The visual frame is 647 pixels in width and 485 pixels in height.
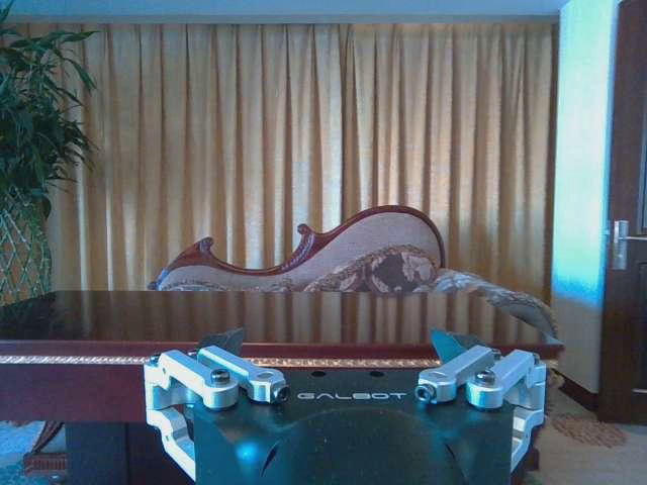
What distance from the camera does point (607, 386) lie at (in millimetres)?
1944

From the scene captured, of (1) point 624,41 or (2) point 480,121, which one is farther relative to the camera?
(2) point 480,121

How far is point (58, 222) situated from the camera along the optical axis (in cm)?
281.1

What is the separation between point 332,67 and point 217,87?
2.652 feet

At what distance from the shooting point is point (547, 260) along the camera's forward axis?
9.207 ft

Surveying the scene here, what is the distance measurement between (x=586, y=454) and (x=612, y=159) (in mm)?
1359

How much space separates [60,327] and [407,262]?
5.136 ft

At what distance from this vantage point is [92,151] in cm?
277.9

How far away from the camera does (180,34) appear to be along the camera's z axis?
2.731m

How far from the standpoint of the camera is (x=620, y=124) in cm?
187.2

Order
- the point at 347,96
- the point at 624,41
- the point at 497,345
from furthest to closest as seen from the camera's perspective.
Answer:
the point at 347,96 > the point at 624,41 > the point at 497,345

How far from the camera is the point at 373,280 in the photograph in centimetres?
200.7

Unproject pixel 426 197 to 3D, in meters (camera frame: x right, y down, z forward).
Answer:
(0.760, -0.337, 2.833)

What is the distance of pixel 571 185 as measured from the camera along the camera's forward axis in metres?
2.231

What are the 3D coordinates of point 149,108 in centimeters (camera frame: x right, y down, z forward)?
(-120.0, -95.6, 276.4)

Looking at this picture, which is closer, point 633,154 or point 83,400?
point 83,400

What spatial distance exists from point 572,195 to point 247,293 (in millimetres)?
2026

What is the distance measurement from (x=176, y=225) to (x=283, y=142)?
38.01 inches

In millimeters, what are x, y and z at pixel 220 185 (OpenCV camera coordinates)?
(-700, -419, 2800)

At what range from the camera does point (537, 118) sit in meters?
2.789

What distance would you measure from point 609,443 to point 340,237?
1.595 m

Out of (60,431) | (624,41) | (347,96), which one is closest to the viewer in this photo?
(60,431)

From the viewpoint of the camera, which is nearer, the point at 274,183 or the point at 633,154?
the point at 633,154
